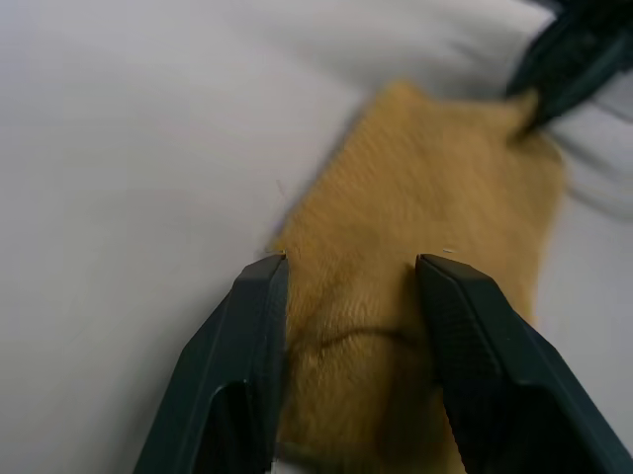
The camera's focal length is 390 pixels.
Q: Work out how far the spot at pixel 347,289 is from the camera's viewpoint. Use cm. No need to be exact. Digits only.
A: 9
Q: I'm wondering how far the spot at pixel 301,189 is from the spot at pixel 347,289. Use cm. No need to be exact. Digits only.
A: 3
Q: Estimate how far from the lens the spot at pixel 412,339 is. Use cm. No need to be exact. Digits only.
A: 9
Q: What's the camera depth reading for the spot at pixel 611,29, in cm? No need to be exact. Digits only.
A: 15
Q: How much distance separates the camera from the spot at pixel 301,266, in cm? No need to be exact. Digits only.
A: 10
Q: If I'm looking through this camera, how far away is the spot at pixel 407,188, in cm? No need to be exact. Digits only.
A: 13
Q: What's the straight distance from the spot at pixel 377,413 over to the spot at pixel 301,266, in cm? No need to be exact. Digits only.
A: 4
